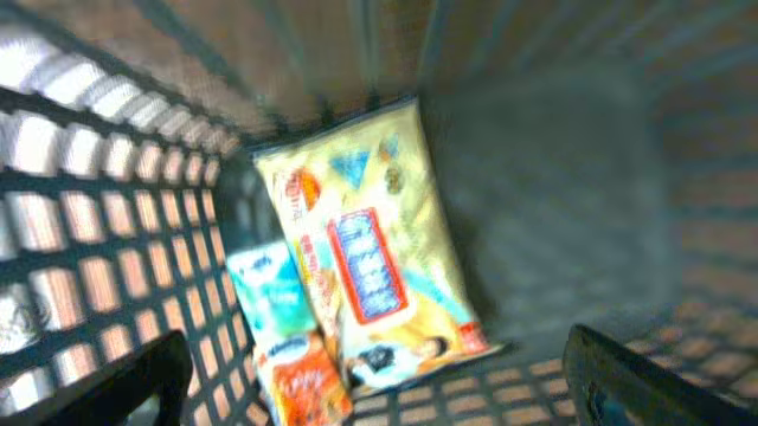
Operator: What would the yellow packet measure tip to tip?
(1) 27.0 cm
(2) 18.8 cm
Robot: 2
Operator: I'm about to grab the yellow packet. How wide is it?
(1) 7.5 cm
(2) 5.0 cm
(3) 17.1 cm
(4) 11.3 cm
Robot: 4
